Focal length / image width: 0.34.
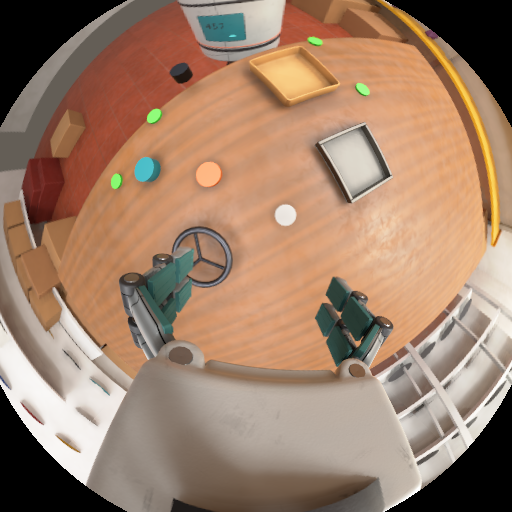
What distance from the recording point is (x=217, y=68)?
0.747 metres

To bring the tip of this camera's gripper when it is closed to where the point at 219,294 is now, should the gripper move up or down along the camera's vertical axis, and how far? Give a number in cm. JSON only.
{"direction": "down", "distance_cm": 6.8}

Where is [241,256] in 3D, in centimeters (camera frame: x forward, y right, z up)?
(38.0, -3.2, -0.1)

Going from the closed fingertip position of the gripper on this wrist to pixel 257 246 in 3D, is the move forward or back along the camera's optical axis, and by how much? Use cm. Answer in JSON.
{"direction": "forward", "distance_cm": 22.5}

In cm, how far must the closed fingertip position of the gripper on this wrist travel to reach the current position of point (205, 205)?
26.3

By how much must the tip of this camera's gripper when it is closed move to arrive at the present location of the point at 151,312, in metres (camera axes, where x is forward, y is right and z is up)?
(-0.089, -0.046, 0.005)

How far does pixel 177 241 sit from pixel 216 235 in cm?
8.4

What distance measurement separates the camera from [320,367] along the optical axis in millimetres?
516

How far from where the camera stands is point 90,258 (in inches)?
15.35

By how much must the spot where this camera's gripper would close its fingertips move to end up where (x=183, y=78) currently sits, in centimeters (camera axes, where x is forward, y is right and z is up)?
(6.1, -16.2, 41.5)

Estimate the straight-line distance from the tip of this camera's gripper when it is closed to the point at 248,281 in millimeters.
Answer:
256

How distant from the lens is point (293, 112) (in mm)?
273

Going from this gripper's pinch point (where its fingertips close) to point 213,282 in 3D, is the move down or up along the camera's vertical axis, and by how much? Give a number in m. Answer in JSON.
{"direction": "down", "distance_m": 0.028}

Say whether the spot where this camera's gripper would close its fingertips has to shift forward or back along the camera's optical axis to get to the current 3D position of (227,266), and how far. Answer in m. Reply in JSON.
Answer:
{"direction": "forward", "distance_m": 0.191}

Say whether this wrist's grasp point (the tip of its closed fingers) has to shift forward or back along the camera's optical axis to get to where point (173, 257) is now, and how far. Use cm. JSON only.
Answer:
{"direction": "back", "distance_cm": 3.6}

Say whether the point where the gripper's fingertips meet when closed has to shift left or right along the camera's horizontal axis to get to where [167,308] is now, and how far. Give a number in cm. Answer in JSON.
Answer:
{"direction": "left", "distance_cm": 6.2}

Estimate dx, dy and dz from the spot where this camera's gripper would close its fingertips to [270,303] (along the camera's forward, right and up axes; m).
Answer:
(0.272, 0.032, -0.091)

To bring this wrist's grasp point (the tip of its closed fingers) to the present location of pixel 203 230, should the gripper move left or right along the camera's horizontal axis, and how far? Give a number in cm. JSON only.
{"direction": "left", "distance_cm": 10.3}

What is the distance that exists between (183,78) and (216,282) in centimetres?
47.1
